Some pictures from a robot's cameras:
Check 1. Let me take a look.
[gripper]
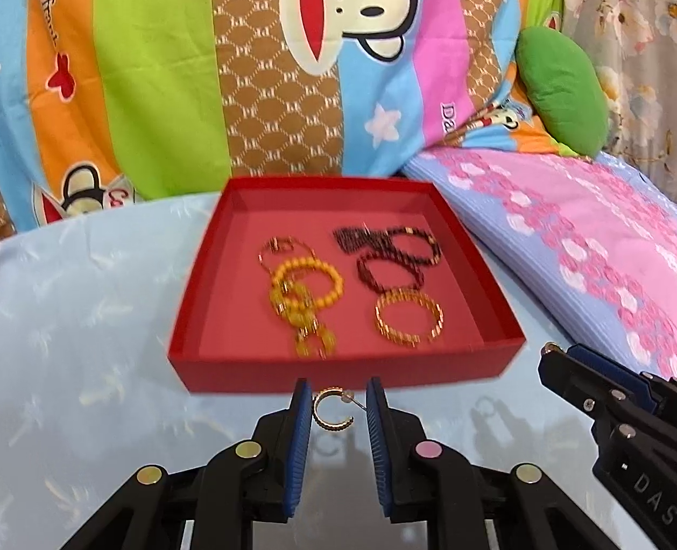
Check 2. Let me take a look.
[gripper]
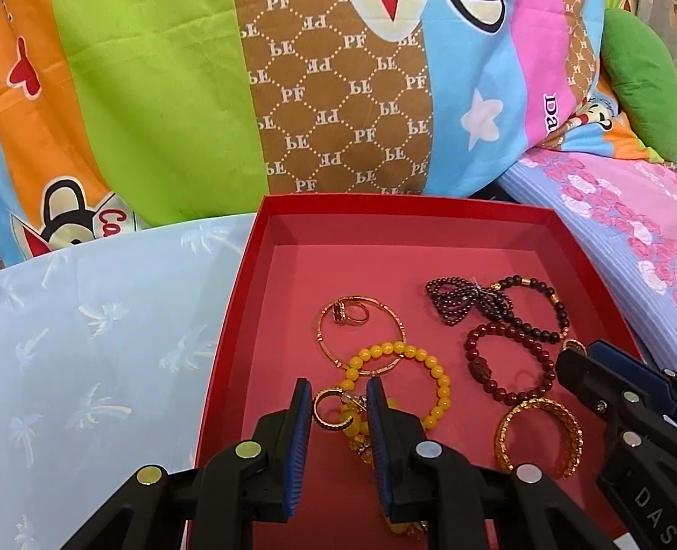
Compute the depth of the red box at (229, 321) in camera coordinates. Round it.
0.16 m
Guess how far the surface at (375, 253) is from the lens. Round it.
0.26 m
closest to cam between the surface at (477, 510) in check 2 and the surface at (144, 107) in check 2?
the surface at (477, 510) in check 2
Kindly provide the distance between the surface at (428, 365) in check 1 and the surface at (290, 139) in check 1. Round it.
0.30 m
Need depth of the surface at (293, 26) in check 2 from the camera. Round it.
0.19 m
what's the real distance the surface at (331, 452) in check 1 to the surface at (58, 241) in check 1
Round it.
0.40 m
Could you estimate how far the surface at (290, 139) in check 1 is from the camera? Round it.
0.37 m
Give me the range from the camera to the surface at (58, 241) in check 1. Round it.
0.31 m
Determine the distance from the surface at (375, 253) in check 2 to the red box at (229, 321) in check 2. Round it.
0.14 m
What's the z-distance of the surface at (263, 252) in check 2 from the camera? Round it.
0.23 m
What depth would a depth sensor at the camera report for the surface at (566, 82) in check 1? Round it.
0.53 m
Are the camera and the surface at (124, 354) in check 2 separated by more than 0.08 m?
yes
